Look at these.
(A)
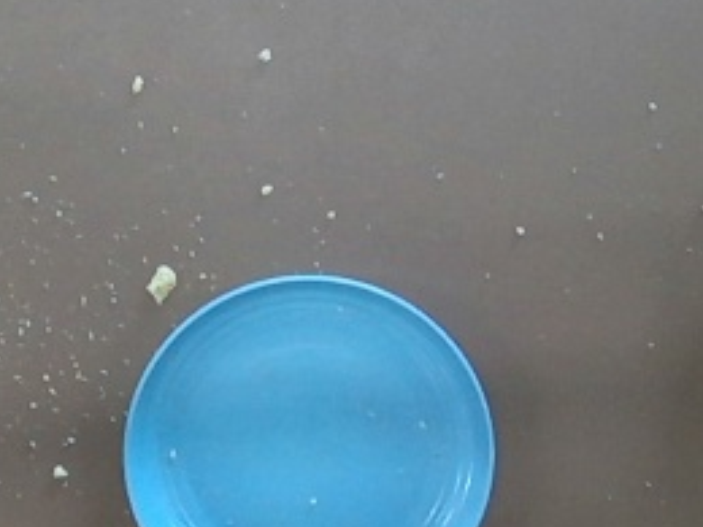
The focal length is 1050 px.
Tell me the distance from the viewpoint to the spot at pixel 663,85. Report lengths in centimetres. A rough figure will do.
58 cm
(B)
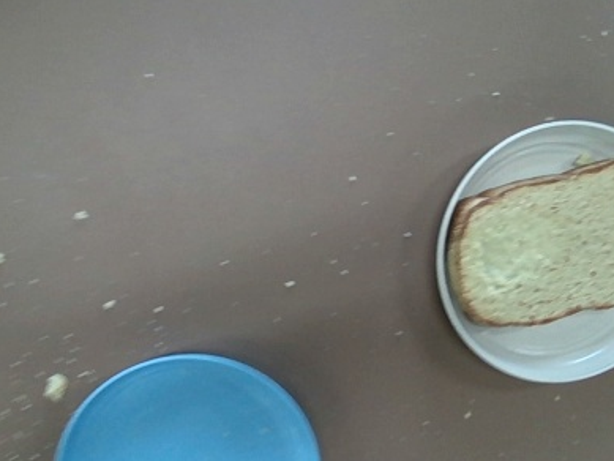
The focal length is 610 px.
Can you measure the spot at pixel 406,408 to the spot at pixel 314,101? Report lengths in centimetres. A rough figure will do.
25 cm
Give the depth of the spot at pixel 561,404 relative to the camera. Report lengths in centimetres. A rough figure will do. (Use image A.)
59 cm
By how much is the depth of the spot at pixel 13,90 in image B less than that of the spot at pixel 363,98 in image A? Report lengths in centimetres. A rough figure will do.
14 cm
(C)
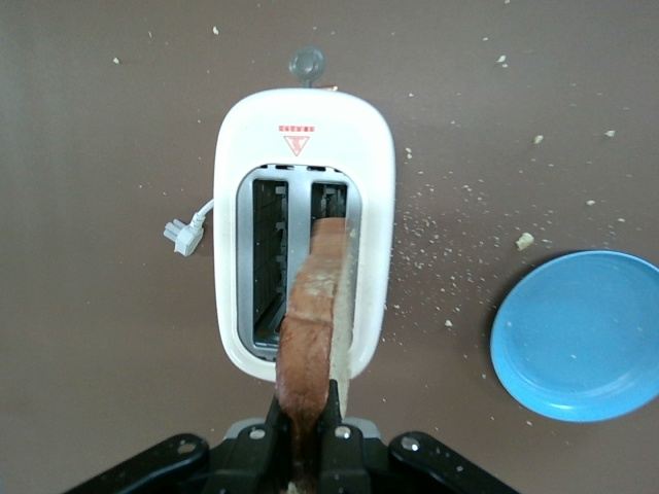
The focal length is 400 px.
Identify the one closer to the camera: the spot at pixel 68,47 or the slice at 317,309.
the slice at 317,309
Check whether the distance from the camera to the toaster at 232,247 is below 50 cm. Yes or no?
yes
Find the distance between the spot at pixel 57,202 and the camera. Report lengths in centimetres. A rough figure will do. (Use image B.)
43 cm
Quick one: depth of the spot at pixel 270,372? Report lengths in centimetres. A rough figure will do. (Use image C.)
30 cm
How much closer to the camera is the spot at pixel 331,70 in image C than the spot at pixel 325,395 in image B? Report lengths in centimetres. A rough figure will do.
7 cm
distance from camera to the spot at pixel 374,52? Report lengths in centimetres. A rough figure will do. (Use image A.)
57 cm
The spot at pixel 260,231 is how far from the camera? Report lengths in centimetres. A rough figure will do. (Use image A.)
57 cm
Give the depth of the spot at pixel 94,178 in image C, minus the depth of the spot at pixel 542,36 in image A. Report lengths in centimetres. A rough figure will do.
-11 cm
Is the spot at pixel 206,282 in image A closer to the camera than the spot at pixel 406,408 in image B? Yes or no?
no
